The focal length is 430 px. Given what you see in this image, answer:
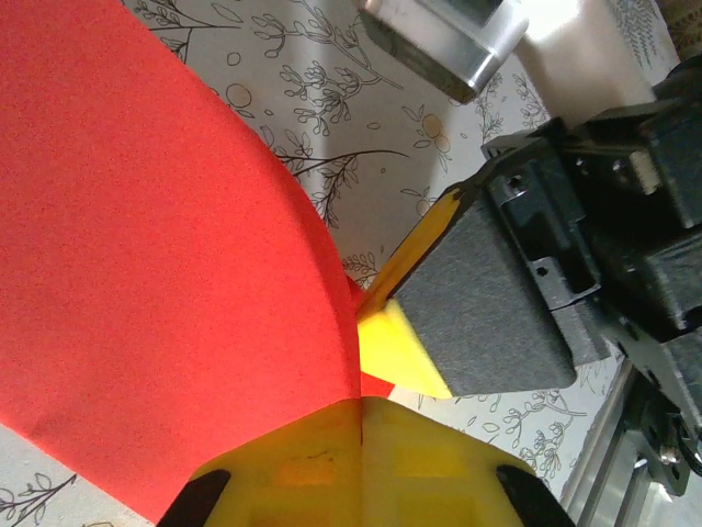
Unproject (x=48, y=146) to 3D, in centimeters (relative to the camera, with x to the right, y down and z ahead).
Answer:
(-8.4, -3.2, 11.7)

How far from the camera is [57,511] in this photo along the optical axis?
107mm

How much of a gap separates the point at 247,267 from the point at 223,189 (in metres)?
0.03

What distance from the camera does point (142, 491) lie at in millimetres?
117

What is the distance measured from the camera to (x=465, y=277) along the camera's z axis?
0.11m

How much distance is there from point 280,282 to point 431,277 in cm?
5.5

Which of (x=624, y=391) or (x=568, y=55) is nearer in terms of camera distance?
(x=568, y=55)

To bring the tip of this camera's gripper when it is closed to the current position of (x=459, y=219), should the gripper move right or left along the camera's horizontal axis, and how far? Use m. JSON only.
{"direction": "right", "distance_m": 0.025}

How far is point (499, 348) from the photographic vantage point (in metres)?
0.12

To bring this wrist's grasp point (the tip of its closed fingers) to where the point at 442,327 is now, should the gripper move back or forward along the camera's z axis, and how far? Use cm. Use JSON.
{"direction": "forward", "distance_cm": 2.3}

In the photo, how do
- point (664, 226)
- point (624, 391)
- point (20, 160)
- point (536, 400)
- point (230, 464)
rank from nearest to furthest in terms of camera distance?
point (230, 464) → point (664, 226) → point (20, 160) → point (536, 400) → point (624, 391)

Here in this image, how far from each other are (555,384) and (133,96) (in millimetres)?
148

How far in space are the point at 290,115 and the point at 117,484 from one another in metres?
0.13

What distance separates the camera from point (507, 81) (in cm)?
24.5

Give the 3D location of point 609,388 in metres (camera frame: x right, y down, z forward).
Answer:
(0.155, 0.075, 0.257)

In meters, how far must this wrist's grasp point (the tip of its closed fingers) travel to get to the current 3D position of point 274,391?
0.05

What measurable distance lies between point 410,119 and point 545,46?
97mm

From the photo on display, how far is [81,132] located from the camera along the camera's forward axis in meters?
0.12

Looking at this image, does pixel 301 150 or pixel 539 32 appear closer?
pixel 539 32

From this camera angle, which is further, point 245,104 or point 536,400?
point 536,400

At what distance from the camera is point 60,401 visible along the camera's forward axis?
0.11 metres

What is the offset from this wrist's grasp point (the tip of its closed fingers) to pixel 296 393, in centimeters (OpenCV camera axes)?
(-2.1, 0.8, 4.5)

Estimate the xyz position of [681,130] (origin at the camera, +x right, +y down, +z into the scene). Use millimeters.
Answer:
(60, -25, 78)

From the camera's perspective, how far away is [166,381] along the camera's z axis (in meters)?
0.12

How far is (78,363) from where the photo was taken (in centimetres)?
11.4

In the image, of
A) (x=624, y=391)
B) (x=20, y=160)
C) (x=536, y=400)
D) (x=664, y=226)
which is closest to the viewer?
(x=664, y=226)

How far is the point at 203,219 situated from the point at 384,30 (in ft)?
0.26
